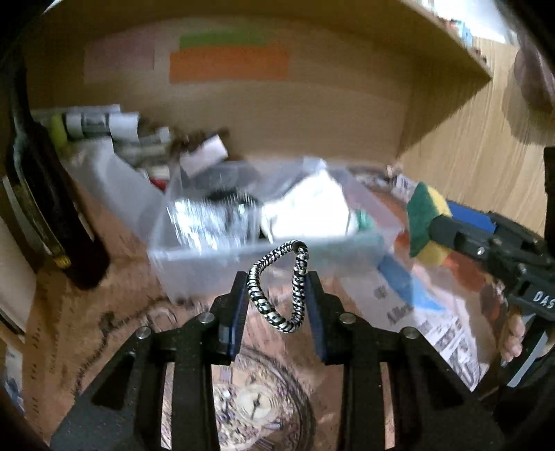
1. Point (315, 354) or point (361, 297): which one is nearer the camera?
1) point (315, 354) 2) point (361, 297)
1
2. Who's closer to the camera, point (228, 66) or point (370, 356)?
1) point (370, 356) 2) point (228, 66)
1
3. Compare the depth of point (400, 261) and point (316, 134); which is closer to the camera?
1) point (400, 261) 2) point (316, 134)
1
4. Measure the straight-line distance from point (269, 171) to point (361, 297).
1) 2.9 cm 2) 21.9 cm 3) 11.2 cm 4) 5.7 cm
2
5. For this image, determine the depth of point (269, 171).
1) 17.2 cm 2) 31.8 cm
2
